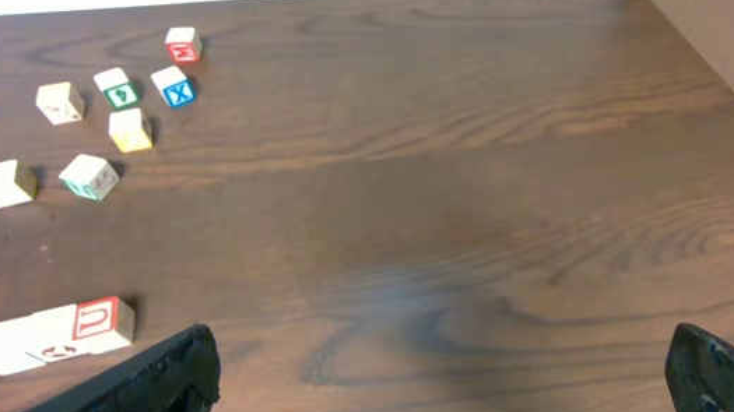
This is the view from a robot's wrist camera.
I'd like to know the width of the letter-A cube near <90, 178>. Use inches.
That'd be about 1.7 inches.

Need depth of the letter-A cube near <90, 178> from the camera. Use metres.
The letter-A cube near <90, 178> sits about 0.423 metres away.

